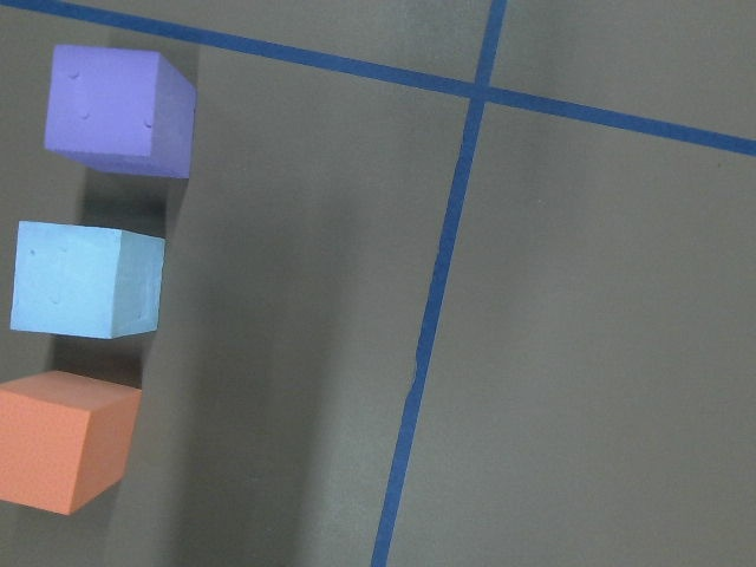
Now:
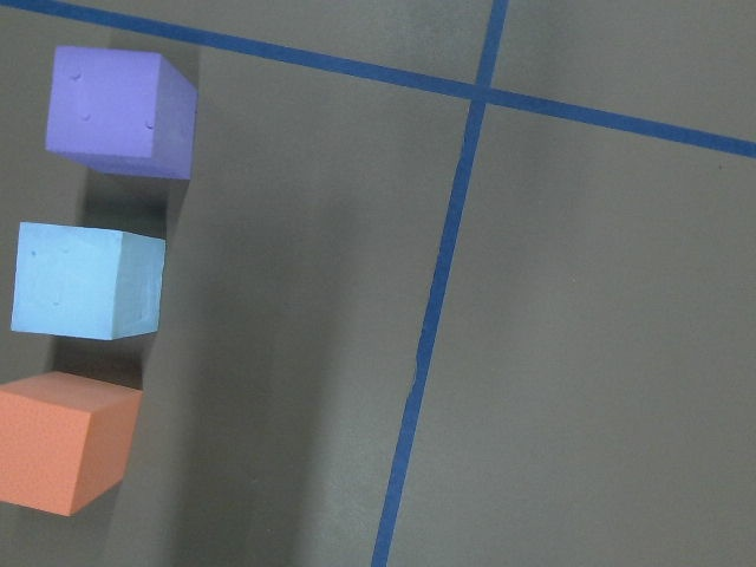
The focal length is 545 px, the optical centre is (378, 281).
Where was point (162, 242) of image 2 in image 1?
[161, 241]
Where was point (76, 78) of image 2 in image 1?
[75, 77]
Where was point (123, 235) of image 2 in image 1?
[122, 234]
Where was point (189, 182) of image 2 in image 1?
[188, 181]
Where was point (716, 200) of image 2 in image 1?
[715, 198]
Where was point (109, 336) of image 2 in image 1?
[108, 334]
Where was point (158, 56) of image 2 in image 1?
[157, 55]
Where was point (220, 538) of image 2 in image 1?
[219, 536]
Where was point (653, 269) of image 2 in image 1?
[653, 268]
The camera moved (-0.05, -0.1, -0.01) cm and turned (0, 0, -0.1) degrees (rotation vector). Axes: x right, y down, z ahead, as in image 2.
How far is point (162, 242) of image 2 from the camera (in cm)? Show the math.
In image 1: (161, 241)
Lens distortion: small
With the camera's turn undone = (161, 241) rotated by (0, 0, 0.1) degrees = (161, 241)
Parallax in x = 161 - 162 = -1 px, too small to triangulate
Estimated depth ≈ 36.2 cm
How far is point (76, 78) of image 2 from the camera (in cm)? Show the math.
In image 1: (75, 77)
Lens distortion: small
With the camera's turn undone = (75, 77) rotated by (0, 0, 0.1) degrees = (75, 76)
Parallax in y = 76 - 78 = -2 px, too small to triangulate
Estimated depth ≈ 30.8 cm
